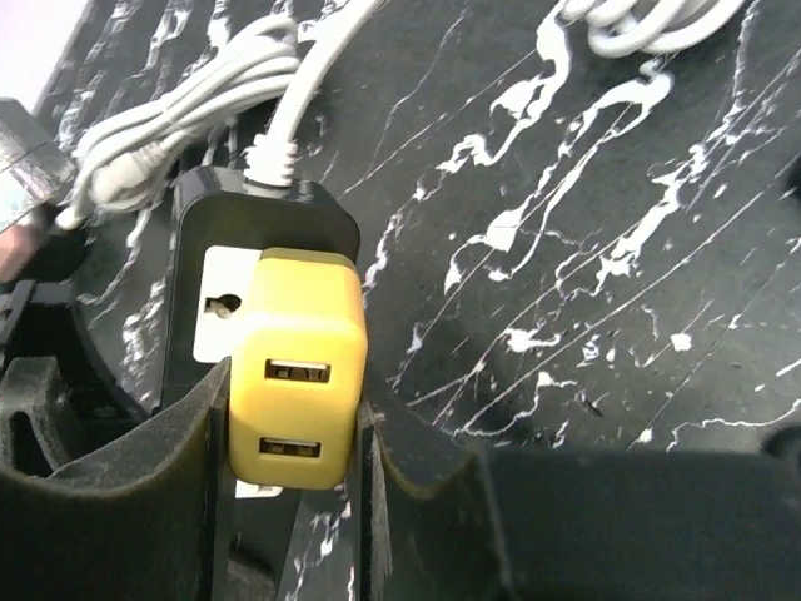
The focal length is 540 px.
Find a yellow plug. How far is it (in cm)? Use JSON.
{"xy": [299, 353], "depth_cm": 11.0}
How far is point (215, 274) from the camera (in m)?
0.143
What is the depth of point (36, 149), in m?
0.108
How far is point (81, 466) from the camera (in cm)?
7.4
